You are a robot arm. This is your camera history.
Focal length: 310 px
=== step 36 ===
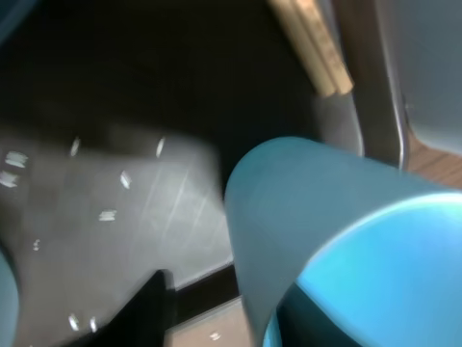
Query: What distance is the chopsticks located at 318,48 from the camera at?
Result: ~5 inches
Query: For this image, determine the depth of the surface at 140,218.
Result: ~6 inches
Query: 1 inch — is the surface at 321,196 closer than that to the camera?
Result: No
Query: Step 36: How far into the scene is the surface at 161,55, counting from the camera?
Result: ~5 inches
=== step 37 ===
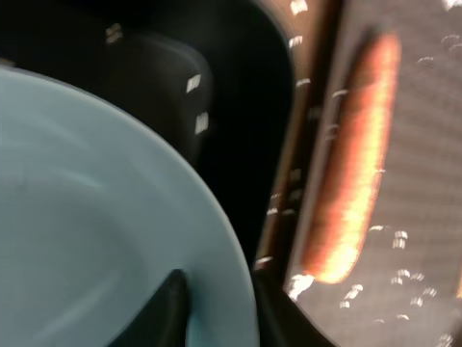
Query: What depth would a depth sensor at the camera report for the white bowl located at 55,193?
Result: ~4 inches
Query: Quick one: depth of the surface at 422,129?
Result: ~9 inches
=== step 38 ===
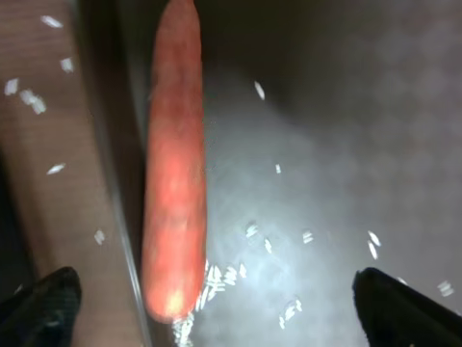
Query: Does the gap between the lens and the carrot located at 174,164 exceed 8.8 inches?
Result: No
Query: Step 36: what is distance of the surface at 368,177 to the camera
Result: ~3 inches
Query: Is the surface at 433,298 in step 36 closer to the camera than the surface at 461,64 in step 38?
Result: Yes
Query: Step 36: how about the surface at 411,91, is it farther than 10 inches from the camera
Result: No
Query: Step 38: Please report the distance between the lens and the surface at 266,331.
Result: ~7 inches
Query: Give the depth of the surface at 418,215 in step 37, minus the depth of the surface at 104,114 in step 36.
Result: 5 inches
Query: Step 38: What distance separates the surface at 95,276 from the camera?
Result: ~6 inches
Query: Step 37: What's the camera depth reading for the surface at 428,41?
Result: ~8 inches
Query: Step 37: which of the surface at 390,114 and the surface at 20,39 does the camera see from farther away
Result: The surface at 390,114
